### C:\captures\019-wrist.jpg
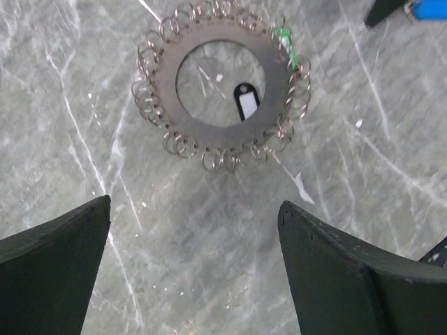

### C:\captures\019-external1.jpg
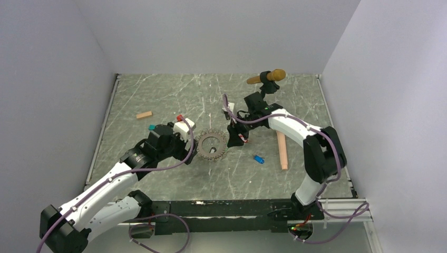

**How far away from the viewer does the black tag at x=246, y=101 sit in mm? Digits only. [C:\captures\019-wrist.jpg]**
288

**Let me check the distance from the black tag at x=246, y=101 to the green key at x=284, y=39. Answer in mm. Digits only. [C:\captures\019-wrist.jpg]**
74

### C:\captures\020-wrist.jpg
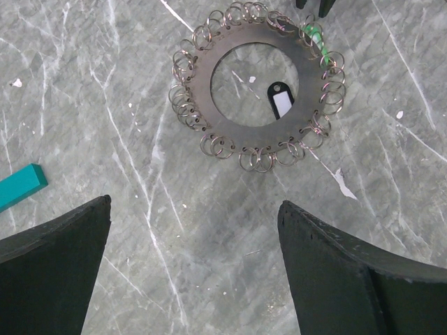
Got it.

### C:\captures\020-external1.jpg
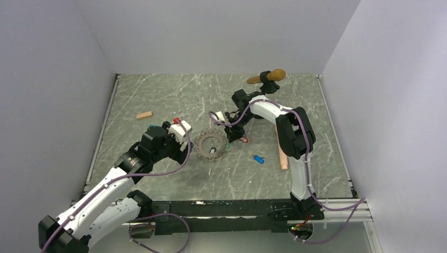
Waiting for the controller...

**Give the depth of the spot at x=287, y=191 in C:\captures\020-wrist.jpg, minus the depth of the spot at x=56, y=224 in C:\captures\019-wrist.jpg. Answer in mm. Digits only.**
188

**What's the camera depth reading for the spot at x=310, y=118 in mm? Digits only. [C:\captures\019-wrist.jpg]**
298

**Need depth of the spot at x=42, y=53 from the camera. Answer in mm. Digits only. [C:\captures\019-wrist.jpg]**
290

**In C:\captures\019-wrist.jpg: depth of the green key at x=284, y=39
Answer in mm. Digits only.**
299

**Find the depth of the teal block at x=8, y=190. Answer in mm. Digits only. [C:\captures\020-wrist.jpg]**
296

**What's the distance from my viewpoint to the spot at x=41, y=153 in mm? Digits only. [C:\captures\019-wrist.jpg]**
282

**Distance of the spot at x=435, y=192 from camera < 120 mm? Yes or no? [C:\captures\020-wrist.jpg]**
no

